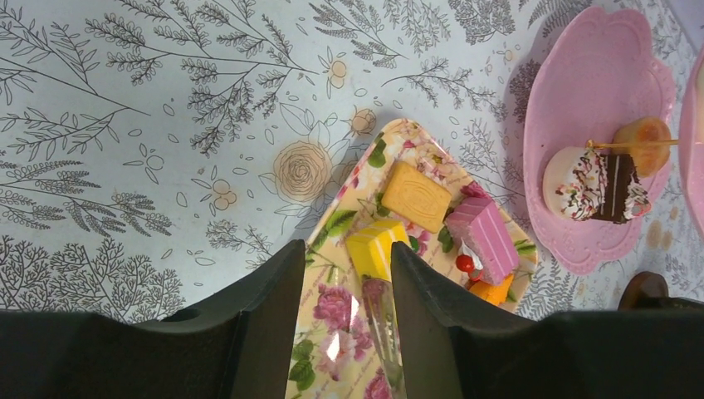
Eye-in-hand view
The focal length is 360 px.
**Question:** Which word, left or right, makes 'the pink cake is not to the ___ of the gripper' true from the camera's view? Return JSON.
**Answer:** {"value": "left"}

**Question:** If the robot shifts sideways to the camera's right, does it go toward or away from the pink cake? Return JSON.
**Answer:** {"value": "toward"}

